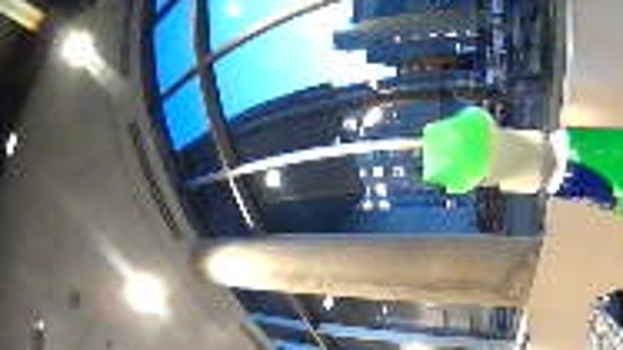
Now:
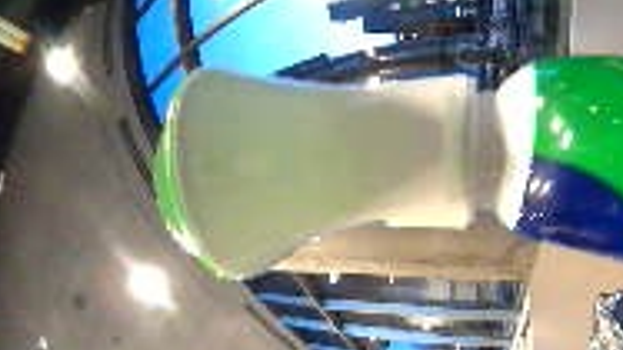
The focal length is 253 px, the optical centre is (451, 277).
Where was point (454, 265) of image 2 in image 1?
[452, 289]
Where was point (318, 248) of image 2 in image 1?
[317, 268]
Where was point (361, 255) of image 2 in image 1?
[360, 278]
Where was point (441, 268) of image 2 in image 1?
[439, 292]
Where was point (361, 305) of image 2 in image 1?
[355, 331]
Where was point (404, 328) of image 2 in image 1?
out of view
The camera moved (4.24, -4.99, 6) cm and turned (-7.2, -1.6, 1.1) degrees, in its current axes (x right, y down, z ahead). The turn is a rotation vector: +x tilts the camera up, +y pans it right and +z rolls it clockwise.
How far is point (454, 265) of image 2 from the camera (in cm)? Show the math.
Match in image 1: (452, 289)
Lens distortion: small
Corrected for the turn = (452, 289) rotated by (7.2, 1.6, -1.1) degrees = (459, 257)
Disparity in y = 257 − 265 = -8 px, too small to triangulate
Depth by eye ≈ 188.6 cm
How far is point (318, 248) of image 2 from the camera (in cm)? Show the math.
Match in image 1: (317, 268)
Lens distortion: too large to triangulate
Depth by eye ≈ 197.5 cm
